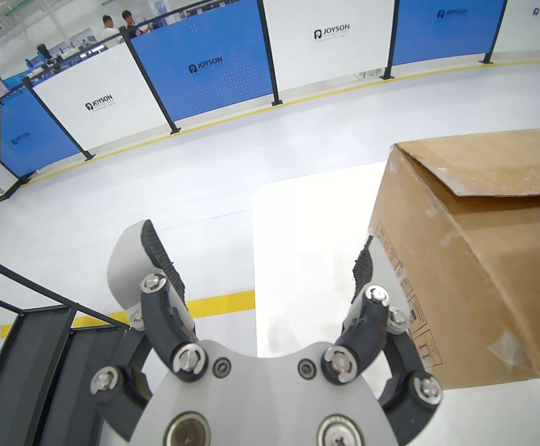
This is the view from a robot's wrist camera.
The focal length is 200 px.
<question>does the camera sit more than 0.8 m from the surface at 74,289
A) Yes
B) No</question>
<answer>A)</answer>
<question>If I drew a straight line from the surface at 74,289 to the surface at 250,239, how long would it be?
A) 0.92 m
B) 1.30 m</question>
<answer>B)</answer>
<question>Please tell me the depth of the surface at 250,239 as seen from the camera.
A) 0.88 m
B) 1.27 m</question>
<answer>B)</answer>
<question>Given the surface at 207,216 and the surface at 275,296, return the one farther from the camera.
A) the surface at 275,296
B) the surface at 207,216</question>
<answer>B)</answer>
<question>Judging from the image, how far is the surface at 275,296 from the surface at 207,216?
A) 0.69 m
B) 1.27 m</question>
<answer>B)</answer>
